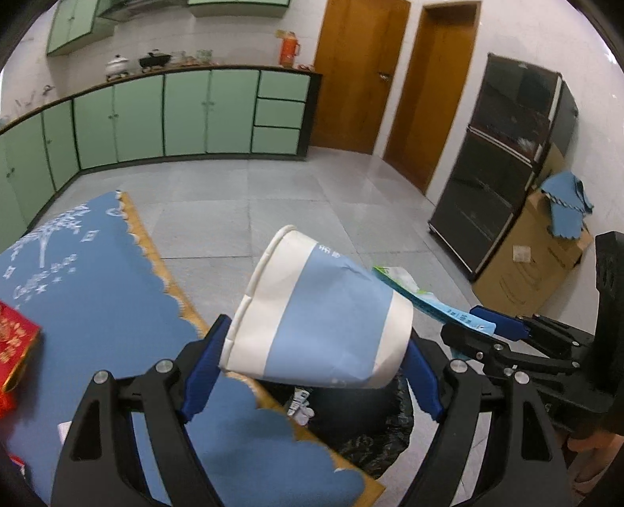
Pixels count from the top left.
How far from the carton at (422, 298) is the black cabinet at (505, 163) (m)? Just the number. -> 1.145
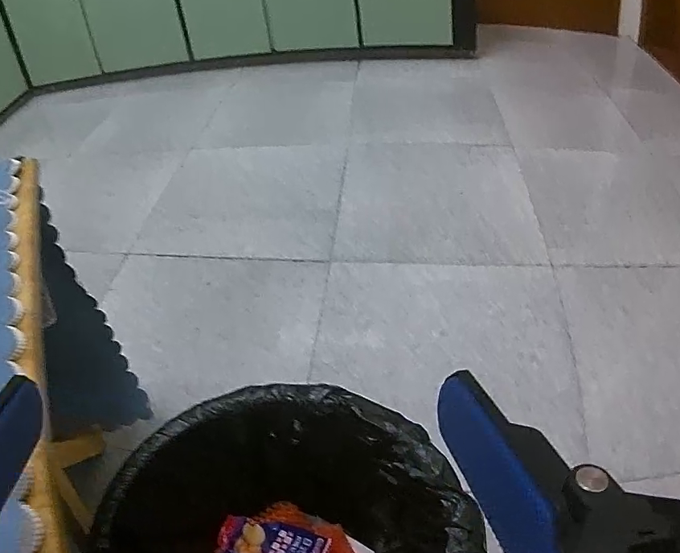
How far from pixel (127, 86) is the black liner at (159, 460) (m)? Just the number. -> 1.983
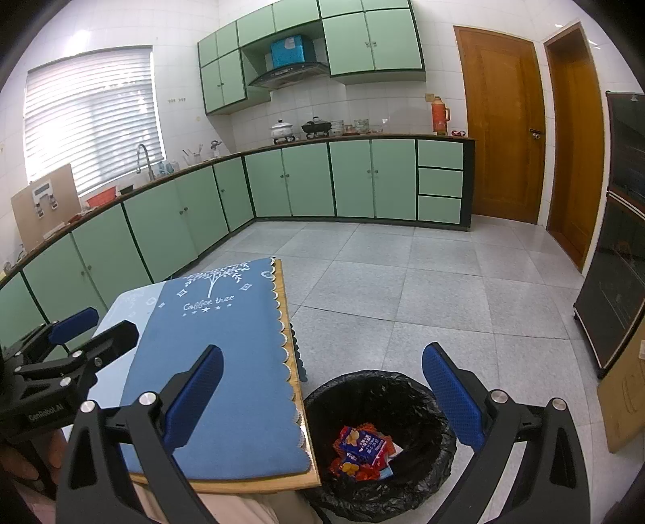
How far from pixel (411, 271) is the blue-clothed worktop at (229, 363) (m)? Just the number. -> 1.286
